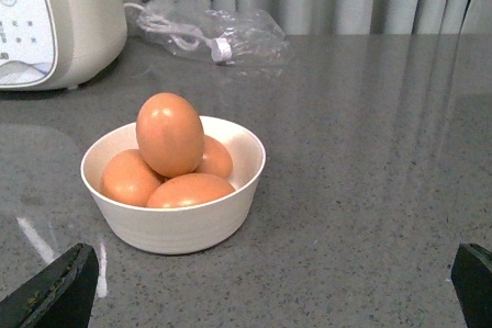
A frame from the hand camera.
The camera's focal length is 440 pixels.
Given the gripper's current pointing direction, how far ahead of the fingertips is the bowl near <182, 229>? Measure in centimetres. 12.2 cm
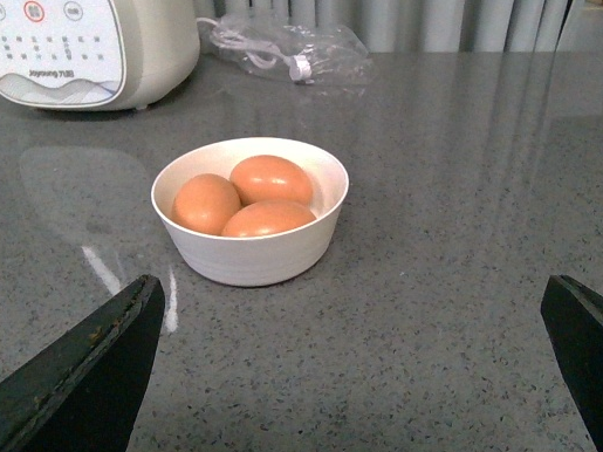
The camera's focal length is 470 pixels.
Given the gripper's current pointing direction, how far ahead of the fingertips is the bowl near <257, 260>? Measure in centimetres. 12.2 cm
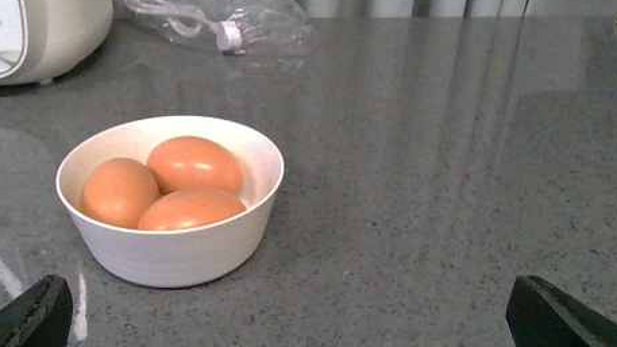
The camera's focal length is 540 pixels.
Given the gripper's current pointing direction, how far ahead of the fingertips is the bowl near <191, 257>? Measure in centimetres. 12.2 cm
